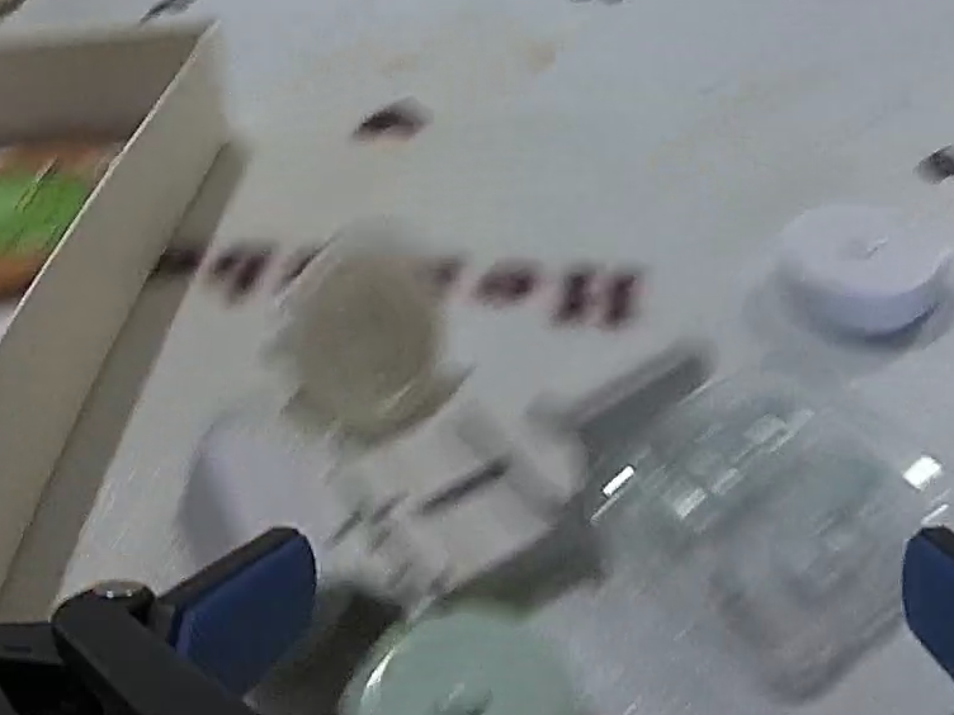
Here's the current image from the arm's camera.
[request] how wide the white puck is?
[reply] I'd estimate 5.8 centimetres.
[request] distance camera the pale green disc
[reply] I'd estimate 18.0 centimetres.
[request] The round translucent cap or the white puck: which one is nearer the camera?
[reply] The round translucent cap is nearer.
